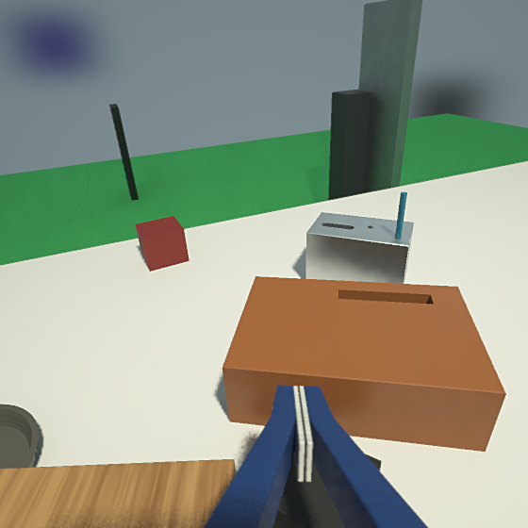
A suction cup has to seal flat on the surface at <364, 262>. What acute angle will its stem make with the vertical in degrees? 90
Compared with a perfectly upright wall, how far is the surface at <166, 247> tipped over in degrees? 0
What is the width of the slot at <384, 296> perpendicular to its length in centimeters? 1
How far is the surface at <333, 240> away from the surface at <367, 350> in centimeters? 11
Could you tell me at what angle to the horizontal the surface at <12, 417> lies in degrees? 66
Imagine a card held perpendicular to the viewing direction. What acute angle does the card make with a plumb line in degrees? 30
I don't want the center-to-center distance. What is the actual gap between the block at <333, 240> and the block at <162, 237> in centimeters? 11
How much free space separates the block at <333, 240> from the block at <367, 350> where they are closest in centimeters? 4
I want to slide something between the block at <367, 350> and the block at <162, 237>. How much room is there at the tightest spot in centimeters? 11
